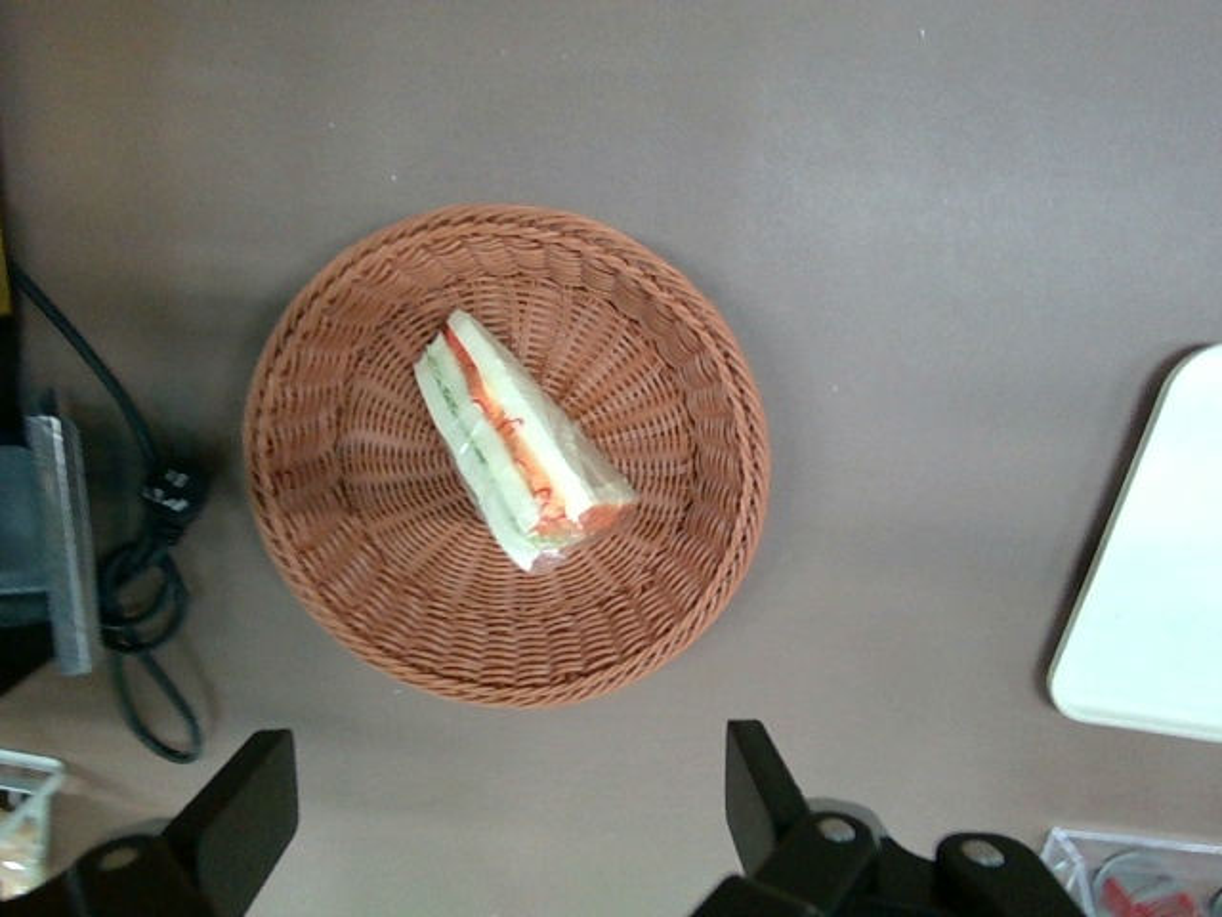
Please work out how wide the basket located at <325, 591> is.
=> 28.6 centimetres
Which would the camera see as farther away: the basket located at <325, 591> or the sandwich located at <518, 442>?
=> the basket
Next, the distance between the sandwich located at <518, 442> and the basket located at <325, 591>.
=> 15.8 centimetres
